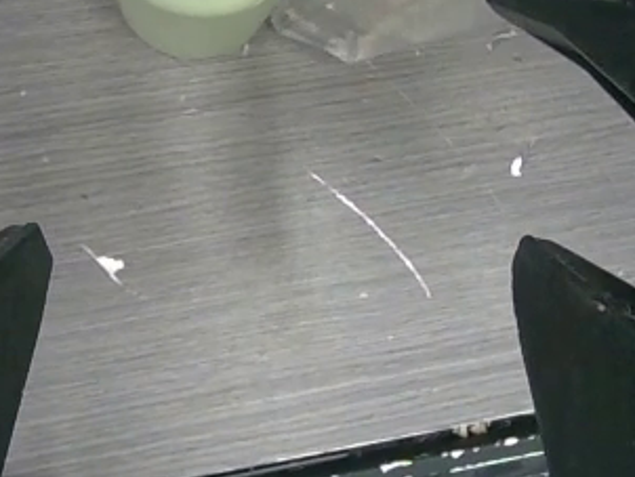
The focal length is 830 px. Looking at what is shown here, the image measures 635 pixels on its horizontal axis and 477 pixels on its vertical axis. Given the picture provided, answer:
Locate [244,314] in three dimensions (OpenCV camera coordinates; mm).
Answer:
(-32, 33, 371)

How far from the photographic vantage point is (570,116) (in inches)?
15.23

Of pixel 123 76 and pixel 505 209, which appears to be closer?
pixel 123 76

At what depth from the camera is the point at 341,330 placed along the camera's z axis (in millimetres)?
379

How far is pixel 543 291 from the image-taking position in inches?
5.40

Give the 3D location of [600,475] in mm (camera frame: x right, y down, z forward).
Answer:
(38, 31, 114)

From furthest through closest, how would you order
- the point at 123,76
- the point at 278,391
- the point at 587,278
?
the point at 278,391 > the point at 123,76 > the point at 587,278

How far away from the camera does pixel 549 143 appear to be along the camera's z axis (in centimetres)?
38.6

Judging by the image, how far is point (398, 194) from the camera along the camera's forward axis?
37.7 centimetres

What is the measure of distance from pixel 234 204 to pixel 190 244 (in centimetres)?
2.6

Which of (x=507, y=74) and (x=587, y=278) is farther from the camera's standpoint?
(x=507, y=74)

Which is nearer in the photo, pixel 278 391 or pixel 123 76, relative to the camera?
pixel 123 76

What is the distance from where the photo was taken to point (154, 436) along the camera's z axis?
1.214 feet

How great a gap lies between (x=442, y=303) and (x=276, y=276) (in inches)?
3.07

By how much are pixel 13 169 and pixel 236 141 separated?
0.096 m

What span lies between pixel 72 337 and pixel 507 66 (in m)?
0.231

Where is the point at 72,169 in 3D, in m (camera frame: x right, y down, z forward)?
(-0.106, -0.030, 0.352)

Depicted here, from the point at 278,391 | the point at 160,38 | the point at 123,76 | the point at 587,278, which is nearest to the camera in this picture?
the point at 587,278

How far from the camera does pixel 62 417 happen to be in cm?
36.2

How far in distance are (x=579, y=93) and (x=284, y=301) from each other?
168mm

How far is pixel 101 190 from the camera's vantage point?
35.5 centimetres

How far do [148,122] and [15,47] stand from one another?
6.5cm

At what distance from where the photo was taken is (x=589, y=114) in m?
0.388
